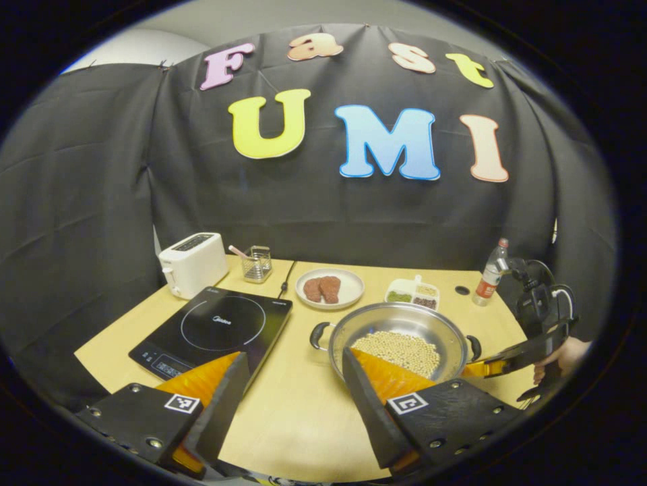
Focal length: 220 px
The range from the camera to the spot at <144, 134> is 702 millimetres.
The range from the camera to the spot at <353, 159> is 712 millimetres.
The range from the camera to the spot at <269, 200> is 820 millimetres.
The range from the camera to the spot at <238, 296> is 540 millimetres.
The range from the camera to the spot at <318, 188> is 775 millimetres.
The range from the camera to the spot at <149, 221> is 836 millimetres.
